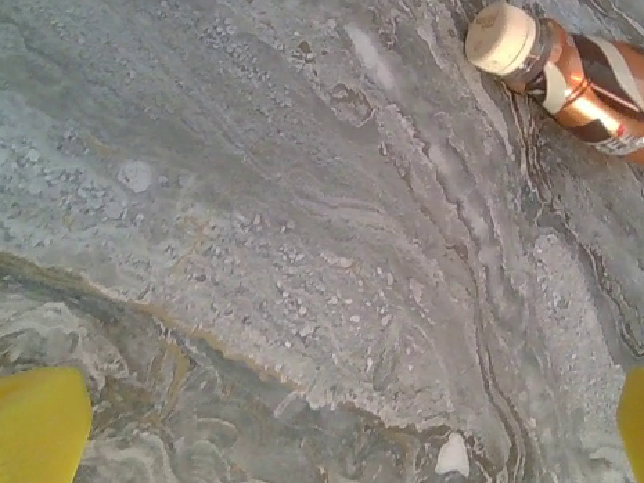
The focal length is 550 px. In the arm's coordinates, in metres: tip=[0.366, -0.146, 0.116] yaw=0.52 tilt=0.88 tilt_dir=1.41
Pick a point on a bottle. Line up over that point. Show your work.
Bottle: at (616, 93)
Where the gripper would land: (163, 354)
Gap right in the image ≈ 0.197 m
Gap up in the image ≈ 0.117 m
Image right, in the arm's axes = (cos(yaw), sin(yaw)) = (cos(0.52), sin(0.52)) = (0.868, 0.497)
Image up, in the arm's axes = (-sin(yaw), cos(yaw)) = (-0.497, 0.868)
Move = gap right × image right + gap up × image up = 0.197 × (0.868, 0.497) + 0.117 × (-0.497, 0.868) = (0.113, 0.199) m
New position = tip + move = (0.366, -0.146) + (0.113, 0.199) = (0.479, 0.053) m
Distance to move = √(0.113² + 0.199²) = 0.229 m
Lined up to begin with (within 0.02 m)? 0.229 ≥ 0.02, so no
